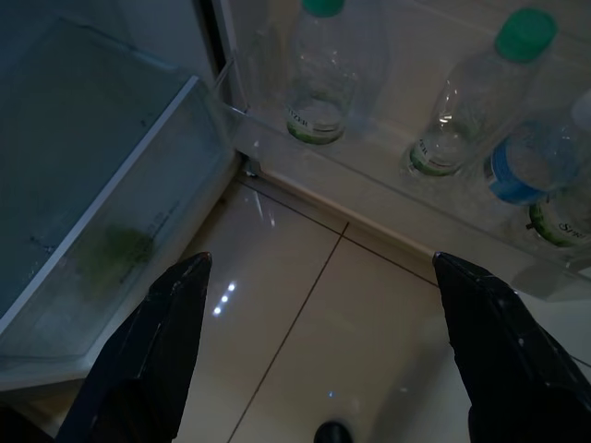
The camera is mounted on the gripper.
The surface at 379,260 lies at roughly 742 millimeters from the camera.
The z-distance from the camera to the bottles at 319,70 is 306 millimeters.
Going straight from the bottles at 319,70 to the surface at 517,234 covers 232 millimeters.
The surface at 498,300 appears at a camera distance of 77 millimeters.
Going straight from the surface at 498,300 to the surface at 253,376 covers 666 millimeters.
